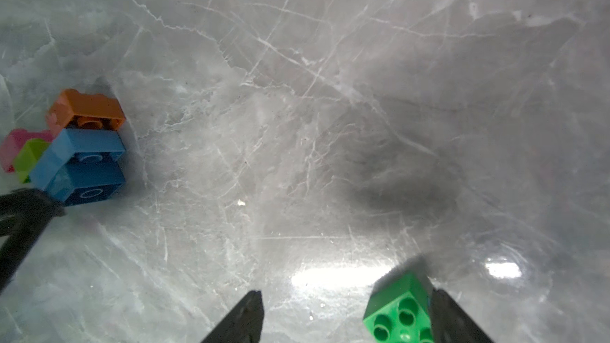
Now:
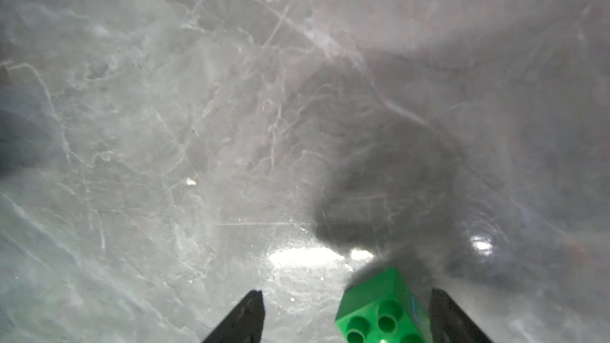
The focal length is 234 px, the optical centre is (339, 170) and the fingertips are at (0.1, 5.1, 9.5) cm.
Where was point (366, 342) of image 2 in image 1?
[390, 337]
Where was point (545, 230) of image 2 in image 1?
[541, 240]
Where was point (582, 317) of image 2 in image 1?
[584, 321]
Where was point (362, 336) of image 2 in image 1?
[387, 331]
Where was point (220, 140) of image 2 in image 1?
[266, 169]
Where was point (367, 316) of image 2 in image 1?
[389, 314]
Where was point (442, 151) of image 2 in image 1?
[446, 174]
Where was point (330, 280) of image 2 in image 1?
[355, 287]
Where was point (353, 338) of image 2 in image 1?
[379, 333]
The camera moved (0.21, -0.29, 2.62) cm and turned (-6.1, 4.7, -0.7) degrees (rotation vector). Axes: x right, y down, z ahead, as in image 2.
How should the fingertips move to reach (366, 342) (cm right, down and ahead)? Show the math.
Match in image 1: (390, 337)
Lens distortion: small
Without the rotation = (390, 337) rotated by (6.1, -4.7, 0.7) degrees = (366, 300)
Shift in y = 300 - 342 = -42 px
Pixels from centre = 300 - 170 = 130 px
Depth = (focal length * move down - pixels from centre * move ahead) / shift = (234 * (-0.29) - 130 * 2.62) / (-42) = (-67.86 - 340.6) / (-42) = -408.46 / (-42) = 9.7 cm
Right of the camera: about 1.1 cm
Down from the camera: about 6.7 cm
Offset = (right, down, depth) - fingertips = (1.1, 6.7, 9.7) - (0.1, 5.1, 9.5) = (1.0, 1.6, 0.2) cm
Is that point where the fingertips would close? maybe
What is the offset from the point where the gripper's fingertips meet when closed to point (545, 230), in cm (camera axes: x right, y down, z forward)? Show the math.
Match in image 1: (541, 240)
Lens distortion: small
Without the rotation = (541, 240) rotated by (6.1, -4.7, 0.7) degrees = (505, 212)
Shift in x = 505 - 545 = -40 px
Pixels from centre = 505 - 339 = 166 px
Depth = (focal length * move right - pixels from centre * move ahead) / shift = (234 * 0.21 - 166 * 2.62) / (-40) = (49.14 - 434.92) / (-40) = -385.78 / (-40) = 9.6 cm
Right of the camera: about 8.5 cm
Down from the camera: about 2.3 cm
Offset = (right, down, depth) - fingertips = (8.5, 2.3, 9.6) - (0.1, 5.1, 9.5) = (8.4, -2.8, 0.1) cm
Is that point where the fingertips would close? no
